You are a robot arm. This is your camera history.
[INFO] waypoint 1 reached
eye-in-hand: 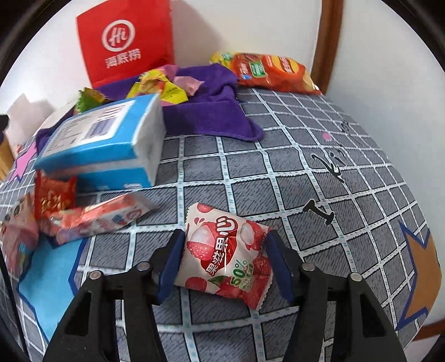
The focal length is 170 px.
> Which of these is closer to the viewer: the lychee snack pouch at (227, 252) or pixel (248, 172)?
lychee snack pouch at (227, 252)
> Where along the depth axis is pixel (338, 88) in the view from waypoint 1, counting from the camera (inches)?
15.6
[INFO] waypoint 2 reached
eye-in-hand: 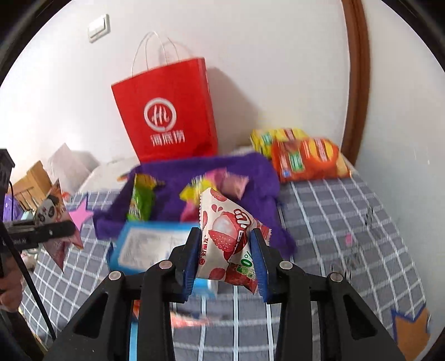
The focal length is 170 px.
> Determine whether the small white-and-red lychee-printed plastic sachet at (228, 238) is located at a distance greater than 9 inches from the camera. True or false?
false
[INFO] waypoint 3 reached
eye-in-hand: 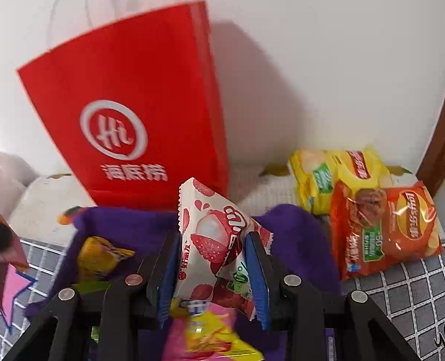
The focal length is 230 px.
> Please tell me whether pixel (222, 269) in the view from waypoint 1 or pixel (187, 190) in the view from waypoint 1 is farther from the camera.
pixel (187, 190) in the view from waypoint 1
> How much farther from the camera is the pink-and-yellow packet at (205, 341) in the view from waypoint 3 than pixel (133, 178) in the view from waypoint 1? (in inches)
0.8
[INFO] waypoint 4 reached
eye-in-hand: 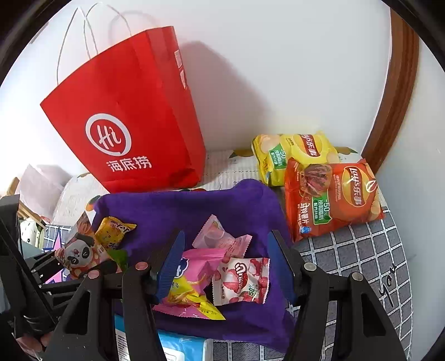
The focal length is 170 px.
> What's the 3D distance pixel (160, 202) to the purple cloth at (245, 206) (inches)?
5.5
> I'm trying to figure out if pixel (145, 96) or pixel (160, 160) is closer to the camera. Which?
pixel (145, 96)
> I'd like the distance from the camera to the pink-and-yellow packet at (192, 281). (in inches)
6.3
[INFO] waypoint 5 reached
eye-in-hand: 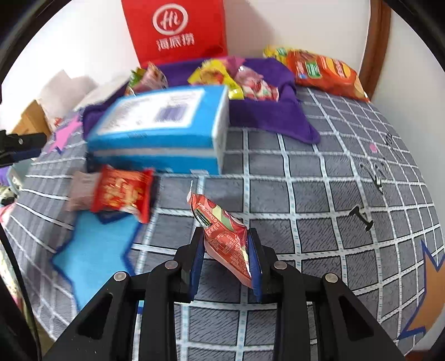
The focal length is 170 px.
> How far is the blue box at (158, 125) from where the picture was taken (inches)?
5.2
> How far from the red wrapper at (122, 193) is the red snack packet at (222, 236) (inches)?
4.1
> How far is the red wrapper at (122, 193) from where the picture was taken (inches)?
5.5
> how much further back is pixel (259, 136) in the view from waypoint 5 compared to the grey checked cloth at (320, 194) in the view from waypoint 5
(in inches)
1.8
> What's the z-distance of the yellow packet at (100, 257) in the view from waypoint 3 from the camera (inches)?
9.5
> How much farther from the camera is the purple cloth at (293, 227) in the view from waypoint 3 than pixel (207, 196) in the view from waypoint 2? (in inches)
5.2
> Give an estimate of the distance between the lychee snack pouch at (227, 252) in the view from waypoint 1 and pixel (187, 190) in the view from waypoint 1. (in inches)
2.8
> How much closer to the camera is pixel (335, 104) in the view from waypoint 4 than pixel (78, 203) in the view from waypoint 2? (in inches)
3.6
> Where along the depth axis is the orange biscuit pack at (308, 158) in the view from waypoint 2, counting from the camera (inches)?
13.3
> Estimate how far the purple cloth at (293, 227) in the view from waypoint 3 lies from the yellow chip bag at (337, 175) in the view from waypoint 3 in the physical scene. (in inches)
3.9
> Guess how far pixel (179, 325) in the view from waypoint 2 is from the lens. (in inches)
6.6
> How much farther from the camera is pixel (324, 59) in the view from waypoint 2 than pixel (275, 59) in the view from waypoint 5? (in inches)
2.8
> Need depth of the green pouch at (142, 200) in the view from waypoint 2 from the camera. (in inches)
11.8
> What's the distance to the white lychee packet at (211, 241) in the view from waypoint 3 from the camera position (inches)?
4.3
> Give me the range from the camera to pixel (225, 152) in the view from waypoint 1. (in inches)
7.0
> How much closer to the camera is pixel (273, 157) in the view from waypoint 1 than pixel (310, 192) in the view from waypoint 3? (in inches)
4.4
